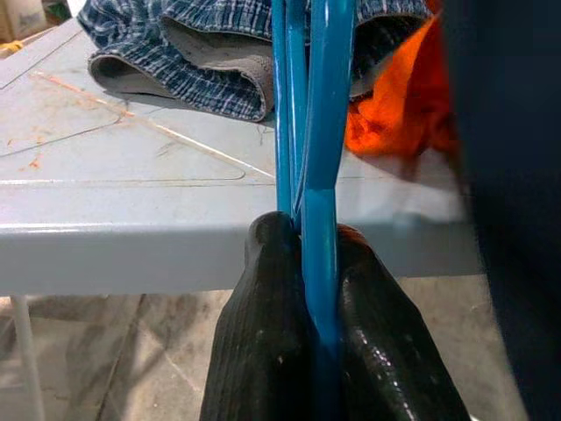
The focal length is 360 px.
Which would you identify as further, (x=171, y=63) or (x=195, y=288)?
(x=171, y=63)

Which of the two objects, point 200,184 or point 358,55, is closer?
point 200,184

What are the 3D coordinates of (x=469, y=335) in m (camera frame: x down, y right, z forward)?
(0.332, 0.492, 0.931)

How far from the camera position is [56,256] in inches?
5.79

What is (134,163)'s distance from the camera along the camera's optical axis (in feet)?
0.595

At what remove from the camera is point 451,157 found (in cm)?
19.2

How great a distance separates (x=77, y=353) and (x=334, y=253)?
0.998m

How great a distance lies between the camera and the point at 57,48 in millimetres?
327

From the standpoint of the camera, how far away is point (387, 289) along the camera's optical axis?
0.210 feet

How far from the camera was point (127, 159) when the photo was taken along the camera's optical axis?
18.4cm

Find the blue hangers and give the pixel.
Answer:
[314,131]

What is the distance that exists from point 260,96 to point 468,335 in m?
0.968

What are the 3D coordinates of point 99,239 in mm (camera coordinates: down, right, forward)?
(12, -75, 144)

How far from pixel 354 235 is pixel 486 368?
1.002 m

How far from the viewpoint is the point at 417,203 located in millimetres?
164

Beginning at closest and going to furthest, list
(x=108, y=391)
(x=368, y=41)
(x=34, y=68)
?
(x=368, y=41)
(x=34, y=68)
(x=108, y=391)

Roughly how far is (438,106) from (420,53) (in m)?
0.028

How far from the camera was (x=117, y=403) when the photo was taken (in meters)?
0.779
